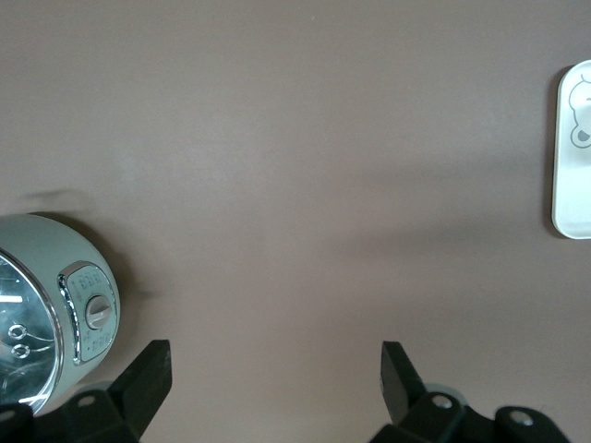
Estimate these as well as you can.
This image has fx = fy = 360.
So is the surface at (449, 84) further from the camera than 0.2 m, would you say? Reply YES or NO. YES
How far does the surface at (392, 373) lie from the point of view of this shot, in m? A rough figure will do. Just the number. 0.13
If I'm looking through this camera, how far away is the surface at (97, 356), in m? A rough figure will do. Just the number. 0.45
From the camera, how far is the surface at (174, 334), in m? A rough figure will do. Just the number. 0.52
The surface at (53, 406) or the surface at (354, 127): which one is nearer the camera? surface at (354, 127)
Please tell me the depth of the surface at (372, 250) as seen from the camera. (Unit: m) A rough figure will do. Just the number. 0.49
